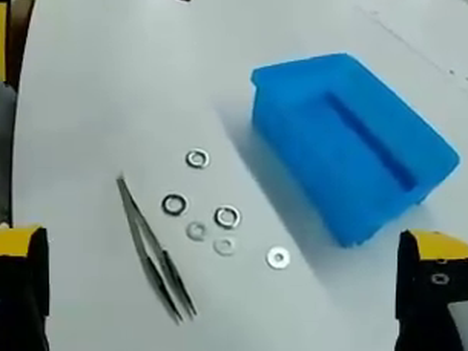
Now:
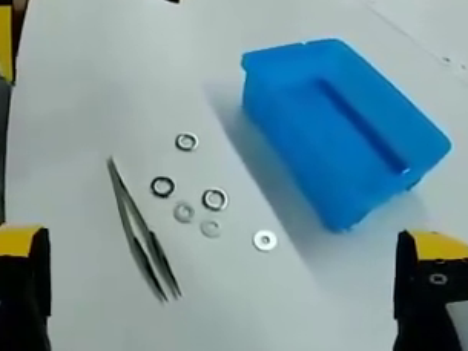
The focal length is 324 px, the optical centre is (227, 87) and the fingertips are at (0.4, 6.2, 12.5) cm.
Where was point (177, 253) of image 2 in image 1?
[190, 272]
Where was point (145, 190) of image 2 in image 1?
[156, 209]
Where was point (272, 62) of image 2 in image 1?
[282, 77]
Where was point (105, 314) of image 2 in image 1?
[118, 334]
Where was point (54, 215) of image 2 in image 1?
[61, 231]
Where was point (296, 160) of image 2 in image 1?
[307, 176]
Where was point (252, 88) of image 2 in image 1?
[262, 103]
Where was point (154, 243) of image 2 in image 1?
[167, 262]
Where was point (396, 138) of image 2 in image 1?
[405, 153]
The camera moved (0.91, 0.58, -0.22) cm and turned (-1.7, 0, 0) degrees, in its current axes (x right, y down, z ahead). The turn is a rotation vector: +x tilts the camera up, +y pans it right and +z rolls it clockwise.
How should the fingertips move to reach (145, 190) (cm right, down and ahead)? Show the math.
Same point in image 1: (156, 209)
Lens distortion: large, but it has little effect on this depth
Corrected for the turn = (156, 209) rotated by (1.7, 0, 0) degrees = (157, 198)
Disparity in x = 157 - 145 = 12 px
Pixels from centre = 157 - 227 = -70 px
Depth = (focal length · move right - pixels from centre · move ahead) / disparity = (324 · 0.91 - (-70) · (-0.22)) / 12 = (294.84 - 15.4) / 12 = 279.44 / 12 = 23.3 cm
Right of the camera ≈ -6.3 cm
Down from the camera ≈ 7.9 cm
Offset = (right, down, depth) - fingertips = (-6.3, 7.9, 23.3) - (0.4, 6.2, 12.5) = (-6.7, 1.7, 10.8) cm
Between the fingers? no
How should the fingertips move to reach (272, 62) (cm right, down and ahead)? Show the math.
Same point in image 1: (282, 77)
Lens distortion: small
Corrected for the turn = (282, 77) rotated by (1.7, 0, 0) degrees = (282, 67)
Disparity in x = 282 - 272 = 10 px
Pixels from centre = 282 - 227 = 55 px
Depth = (focal length · move right - pixels from centre · move ahead) / disparity = (324 · 0.91 - 55 · (-0.22)) / 10 = (294.84 - (-12.1)) / 10 = 306.94 / 10 = 30.7 cm
Right of the camera = (x - centre x) · depth / focal length = (272 - 227) · 30.7 / 324 = 4.3 cm
Down from the camera = (y - centre y) · depth / focal length = (62 - 87) · 30.7 / 324 = -2.4 cm
Offset = (right, down, depth) - fingertips = (4.3, -2.4, 30.7) - (0.4, 6.2, 12.5) = (3.9, -8.6, 18.2) cm
Between the fingers? no
